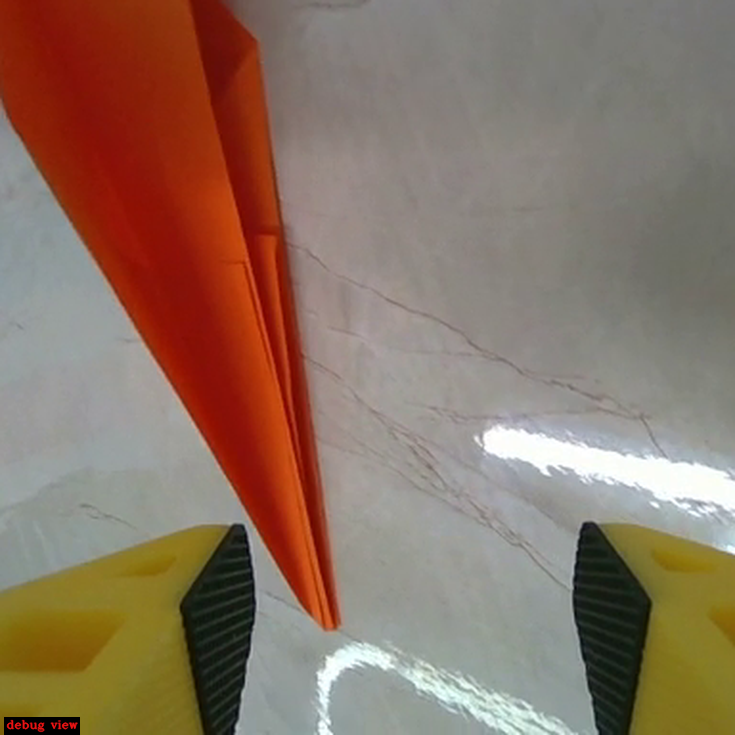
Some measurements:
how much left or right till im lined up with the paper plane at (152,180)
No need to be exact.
6 centimetres left.
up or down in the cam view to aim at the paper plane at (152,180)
Up.
